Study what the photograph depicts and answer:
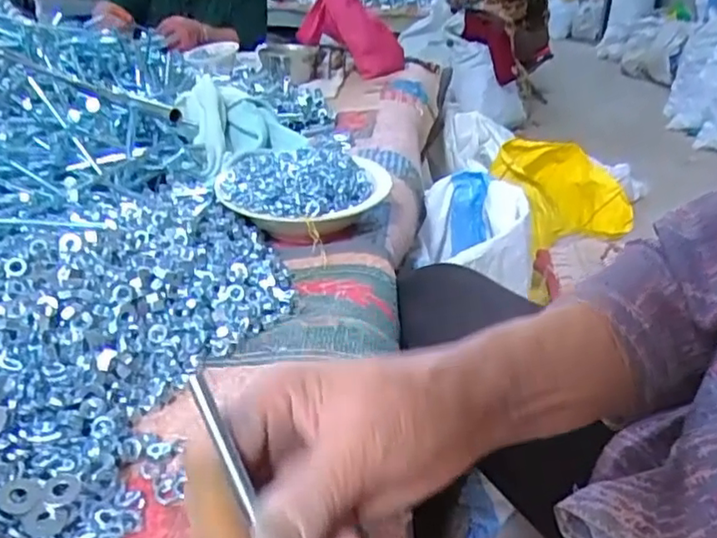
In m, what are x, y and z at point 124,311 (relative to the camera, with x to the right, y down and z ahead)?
(-0.161, 0.029, 0.447)

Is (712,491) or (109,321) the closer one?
(712,491)

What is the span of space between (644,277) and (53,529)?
12.89 inches

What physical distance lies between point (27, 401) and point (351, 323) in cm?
21.3

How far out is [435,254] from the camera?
1035 mm

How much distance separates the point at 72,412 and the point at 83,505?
0.205 ft

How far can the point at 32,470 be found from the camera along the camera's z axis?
33.7 centimetres

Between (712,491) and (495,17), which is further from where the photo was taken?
(495,17)

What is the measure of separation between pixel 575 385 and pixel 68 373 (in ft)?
0.962

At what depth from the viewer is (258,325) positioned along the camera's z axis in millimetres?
471

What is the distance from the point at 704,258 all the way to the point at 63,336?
0.382 metres

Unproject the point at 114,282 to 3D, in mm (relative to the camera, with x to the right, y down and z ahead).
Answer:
(-171, 9, 454)

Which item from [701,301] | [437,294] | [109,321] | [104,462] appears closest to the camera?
[701,301]

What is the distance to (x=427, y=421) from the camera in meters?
0.244

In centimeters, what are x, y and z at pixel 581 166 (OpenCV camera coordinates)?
(46.2, -21.3, 129.2)

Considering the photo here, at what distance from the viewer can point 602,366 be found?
12.37 inches

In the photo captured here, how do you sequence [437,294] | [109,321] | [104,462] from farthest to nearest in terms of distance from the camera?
[437,294], [109,321], [104,462]

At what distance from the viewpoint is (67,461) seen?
0.348 m

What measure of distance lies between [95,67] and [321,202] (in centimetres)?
38.7

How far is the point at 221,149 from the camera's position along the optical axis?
26.66 inches

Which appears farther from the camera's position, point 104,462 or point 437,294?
point 437,294

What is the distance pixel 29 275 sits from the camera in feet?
1.457

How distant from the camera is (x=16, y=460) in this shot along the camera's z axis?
338 millimetres
